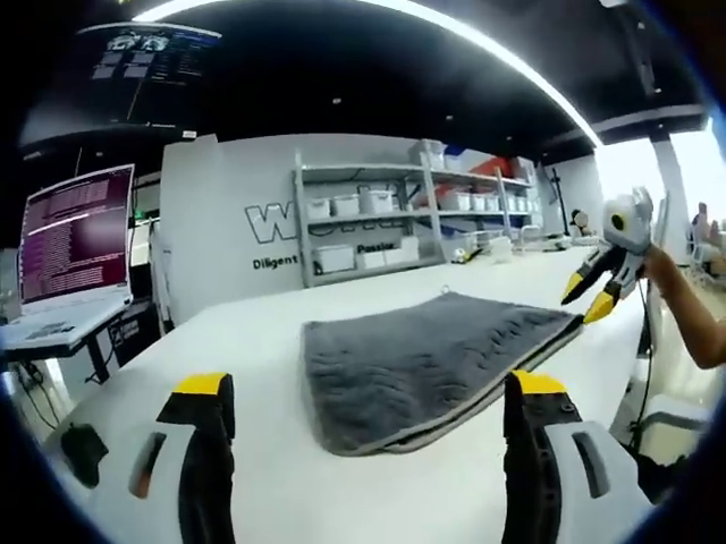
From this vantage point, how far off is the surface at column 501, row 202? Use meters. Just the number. 3.248
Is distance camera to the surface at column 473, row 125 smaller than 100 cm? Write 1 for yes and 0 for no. 0
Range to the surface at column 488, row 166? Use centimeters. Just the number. 407.2
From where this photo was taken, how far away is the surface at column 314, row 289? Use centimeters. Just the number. 111.8
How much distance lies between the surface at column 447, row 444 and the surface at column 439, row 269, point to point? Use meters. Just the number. 1.146
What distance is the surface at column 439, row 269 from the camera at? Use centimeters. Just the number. 122.8
